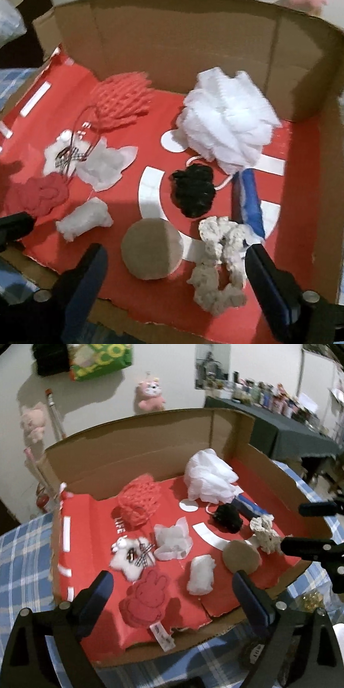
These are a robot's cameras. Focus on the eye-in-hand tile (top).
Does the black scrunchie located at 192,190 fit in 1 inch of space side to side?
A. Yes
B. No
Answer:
B
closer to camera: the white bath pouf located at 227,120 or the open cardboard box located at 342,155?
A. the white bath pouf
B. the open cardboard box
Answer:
B
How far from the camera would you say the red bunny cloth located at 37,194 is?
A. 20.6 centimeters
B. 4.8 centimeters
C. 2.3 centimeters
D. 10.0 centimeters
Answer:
A
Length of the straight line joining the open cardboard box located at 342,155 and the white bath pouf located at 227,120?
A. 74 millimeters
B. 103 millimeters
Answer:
B
